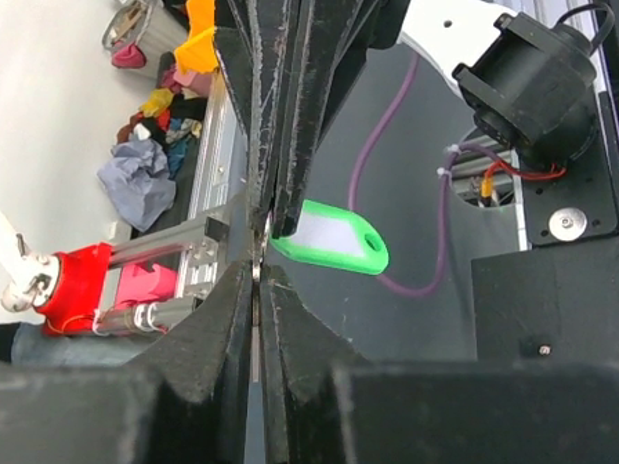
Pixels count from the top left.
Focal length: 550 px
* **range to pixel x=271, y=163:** 12.5 cm
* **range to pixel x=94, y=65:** 252.0 cm
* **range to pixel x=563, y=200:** 48.0 cm
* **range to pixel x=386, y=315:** 56.3 cm
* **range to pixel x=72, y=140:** 234.8 cm
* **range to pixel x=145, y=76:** 271.4 cm
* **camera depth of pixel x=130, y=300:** 86.6 cm
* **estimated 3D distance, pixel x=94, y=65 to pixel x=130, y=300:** 203.4 cm
